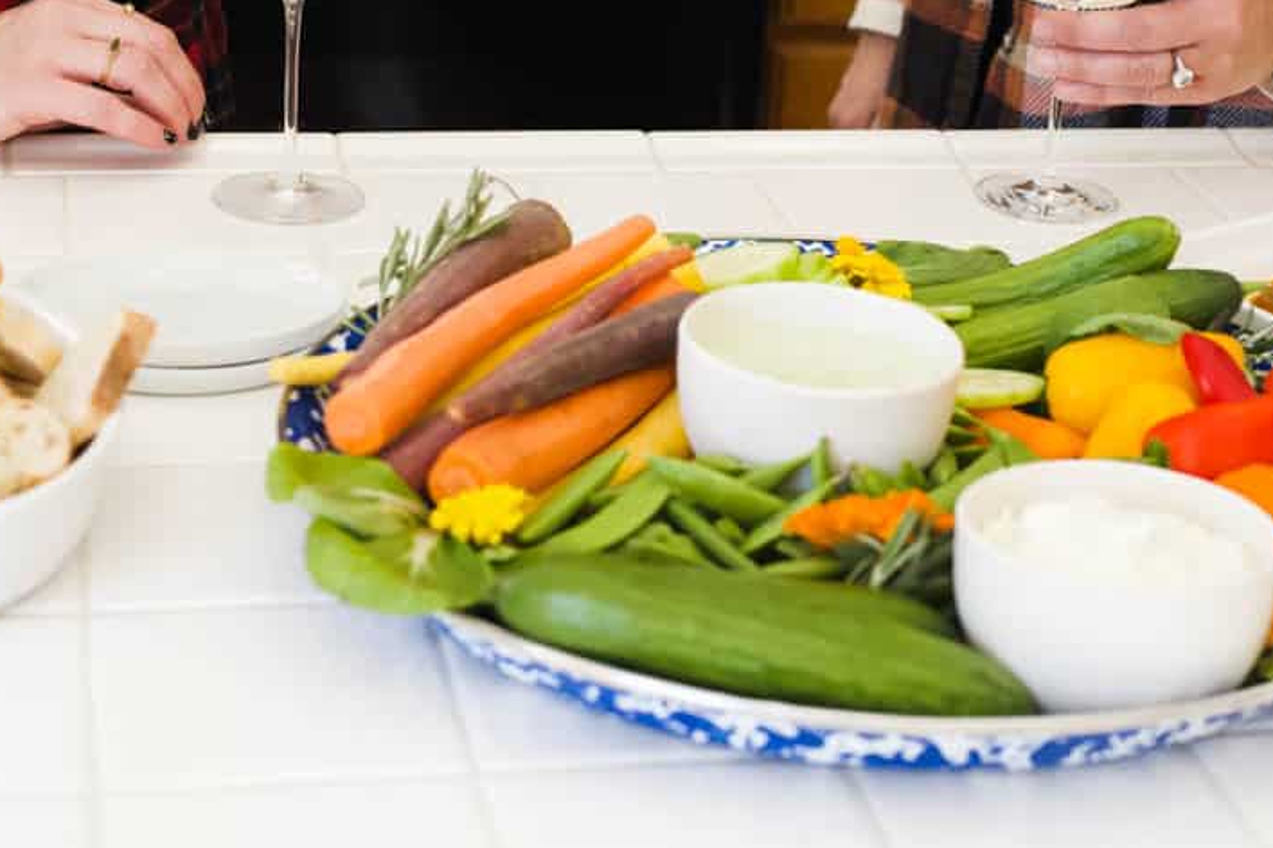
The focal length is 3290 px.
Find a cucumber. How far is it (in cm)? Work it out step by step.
Position in the image: (756, 636)
Edge pixels: (497, 588), (1027, 692)
Span in pixels = sqrt((1027 - 497)**2 + (692 - 588)**2) = 540 px
Physical span ~ 20.5 cm
Distance = focal length * physical span / span in pixels = 3290 * 20.5 / 540 = 124.9 cm
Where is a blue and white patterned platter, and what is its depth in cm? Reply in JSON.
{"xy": [840, 723], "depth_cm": 122.5}
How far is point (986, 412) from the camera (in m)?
1.442
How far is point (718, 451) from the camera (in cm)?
136.0
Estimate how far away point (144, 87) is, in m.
1.824
